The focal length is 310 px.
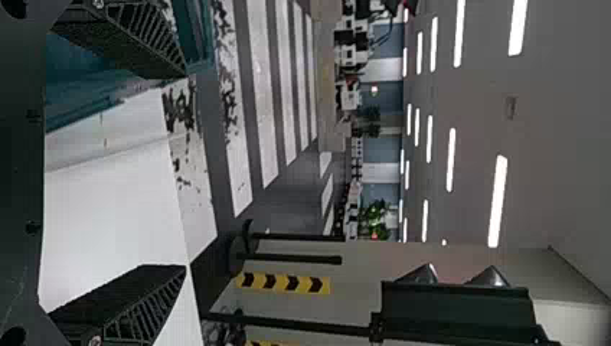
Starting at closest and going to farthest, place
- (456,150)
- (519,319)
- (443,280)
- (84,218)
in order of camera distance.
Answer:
(84,218), (519,319), (443,280), (456,150)

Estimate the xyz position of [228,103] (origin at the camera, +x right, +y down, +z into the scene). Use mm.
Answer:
(-612, -543, 2475)

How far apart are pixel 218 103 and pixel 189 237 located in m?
0.994

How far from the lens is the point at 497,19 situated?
155.16 inches

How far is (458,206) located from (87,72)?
19.722 feet

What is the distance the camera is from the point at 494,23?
4.007 metres

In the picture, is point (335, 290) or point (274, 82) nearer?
point (335, 290)

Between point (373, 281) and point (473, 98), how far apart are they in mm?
3740

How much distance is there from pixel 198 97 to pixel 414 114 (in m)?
9.776

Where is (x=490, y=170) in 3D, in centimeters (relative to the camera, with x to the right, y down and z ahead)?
(246.9, -0.9, 414.7)

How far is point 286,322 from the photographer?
5.467 feet

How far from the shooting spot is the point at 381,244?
306.3 cm

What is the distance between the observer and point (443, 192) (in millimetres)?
6753

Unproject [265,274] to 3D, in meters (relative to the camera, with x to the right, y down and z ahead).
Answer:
(-0.326, 0.845, 2.558)

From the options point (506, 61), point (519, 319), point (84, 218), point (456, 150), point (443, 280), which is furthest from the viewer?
point (456, 150)

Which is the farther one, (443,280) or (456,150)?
(456,150)

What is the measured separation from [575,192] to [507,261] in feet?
2.460

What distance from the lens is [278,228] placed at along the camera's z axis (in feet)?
12.586

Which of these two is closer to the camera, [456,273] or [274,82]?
[456,273]

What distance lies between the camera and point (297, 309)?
8.299 feet

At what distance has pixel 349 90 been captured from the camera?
9002 mm

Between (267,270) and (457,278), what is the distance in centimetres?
154.4

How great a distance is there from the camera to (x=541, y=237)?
2913 millimetres
